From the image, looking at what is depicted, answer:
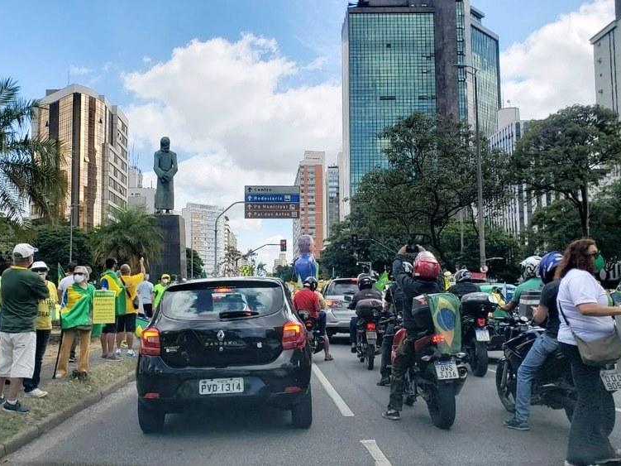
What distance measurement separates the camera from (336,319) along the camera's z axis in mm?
15850

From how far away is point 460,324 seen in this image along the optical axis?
6.36m

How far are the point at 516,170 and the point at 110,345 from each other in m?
30.5

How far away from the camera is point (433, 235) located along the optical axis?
34083 millimetres

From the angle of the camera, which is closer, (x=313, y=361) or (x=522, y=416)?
(x=522, y=416)

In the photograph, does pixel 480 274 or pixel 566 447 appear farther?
pixel 480 274

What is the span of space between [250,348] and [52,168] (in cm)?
1034

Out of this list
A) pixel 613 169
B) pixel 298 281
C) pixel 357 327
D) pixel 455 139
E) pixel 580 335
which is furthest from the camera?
pixel 613 169

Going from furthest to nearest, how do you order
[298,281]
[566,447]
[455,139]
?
[455,139] > [298,281] > [566,447]

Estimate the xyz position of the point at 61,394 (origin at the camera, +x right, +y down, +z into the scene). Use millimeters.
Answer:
(-3150, 2042, 7774)

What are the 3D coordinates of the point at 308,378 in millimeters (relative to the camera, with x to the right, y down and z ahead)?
(-27, 1415, 6111)

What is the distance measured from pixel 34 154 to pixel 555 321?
12.0 metres

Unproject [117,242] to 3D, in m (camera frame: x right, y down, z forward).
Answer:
(-14.43, 0.74, 46.03)

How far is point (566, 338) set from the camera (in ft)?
16.5

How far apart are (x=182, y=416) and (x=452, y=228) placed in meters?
56.4

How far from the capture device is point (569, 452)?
16.1ft

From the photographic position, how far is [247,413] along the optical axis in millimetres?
7208

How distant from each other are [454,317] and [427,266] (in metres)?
0.68

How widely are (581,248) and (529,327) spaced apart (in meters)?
2.20

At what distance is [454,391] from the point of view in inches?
249

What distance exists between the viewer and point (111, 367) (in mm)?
10364

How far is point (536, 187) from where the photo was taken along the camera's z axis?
37.6 m
